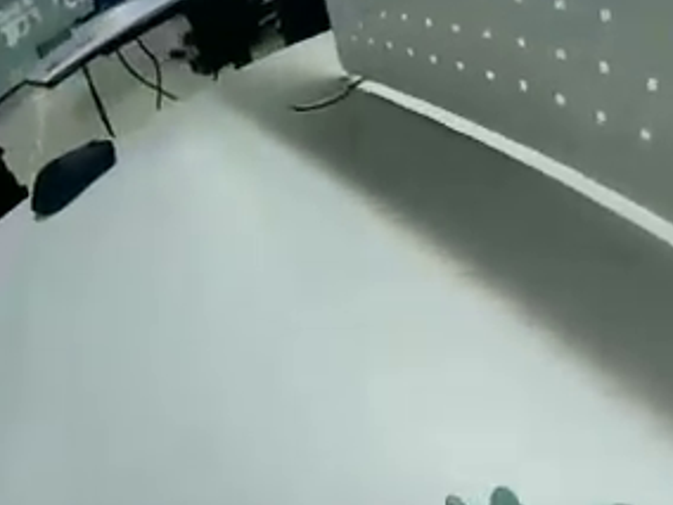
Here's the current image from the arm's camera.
Operator: nearer the camera? the spot at column 479, row 503 or the spot at column 223, row 314
Robot: The spot at column 479, row 503.
Operator: The spot at column 366, row 233 and the spot at column 479, row 503: distance in centimetres?
Robot: Around 15.4 cm.
Operator: Camera distance of the spot at column 415, row 349 in centimetres?
Robot: Around 19.8 cm.
Operator: Does the spot at column 581, row 224 appear closer to the camera than the spot at column 366, row 233 in this picture?
Robot: Yes.
Operator: Range to the spot at column 86, row 442 in centimetres?
Robot: Around 21.1 cm.
